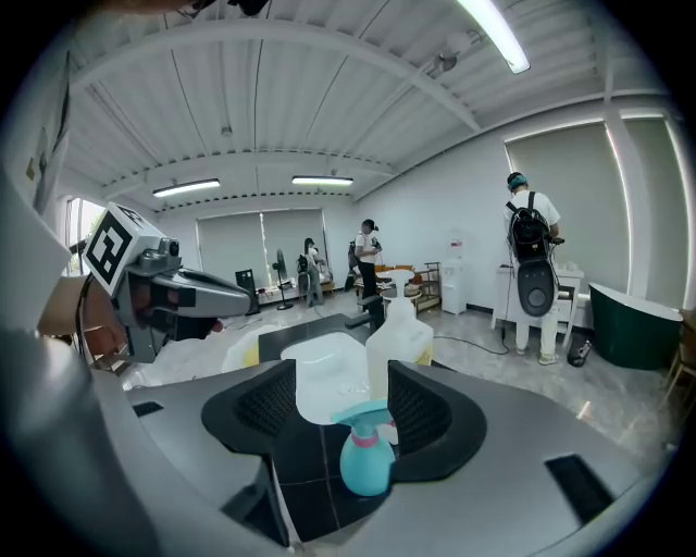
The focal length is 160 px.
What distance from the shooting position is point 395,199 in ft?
11.167

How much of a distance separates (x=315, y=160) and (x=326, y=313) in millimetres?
2765

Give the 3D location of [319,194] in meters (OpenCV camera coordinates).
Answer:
(-0.819, -2.322, 4.219)

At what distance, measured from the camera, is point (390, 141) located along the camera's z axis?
2.204m

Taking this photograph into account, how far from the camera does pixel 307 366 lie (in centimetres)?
55.8

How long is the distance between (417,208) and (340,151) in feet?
5.774

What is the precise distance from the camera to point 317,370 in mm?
551

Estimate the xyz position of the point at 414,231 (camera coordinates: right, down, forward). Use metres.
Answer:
(1.333, -0.945, 3.113)

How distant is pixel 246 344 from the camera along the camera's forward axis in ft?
4.174

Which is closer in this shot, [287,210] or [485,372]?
[485,372]

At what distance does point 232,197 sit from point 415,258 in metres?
4.478

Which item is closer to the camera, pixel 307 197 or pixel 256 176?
pixel 256 176

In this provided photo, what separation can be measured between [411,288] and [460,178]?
1.950 meters

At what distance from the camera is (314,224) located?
437.9 centimetres

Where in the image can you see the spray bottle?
(365,452)

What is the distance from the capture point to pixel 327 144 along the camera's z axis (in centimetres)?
212.3

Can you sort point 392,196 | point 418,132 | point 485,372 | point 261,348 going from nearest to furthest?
point 261,348
point 485,372
point 418,132
point 392,196

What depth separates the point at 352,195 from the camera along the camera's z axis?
15.104 ft
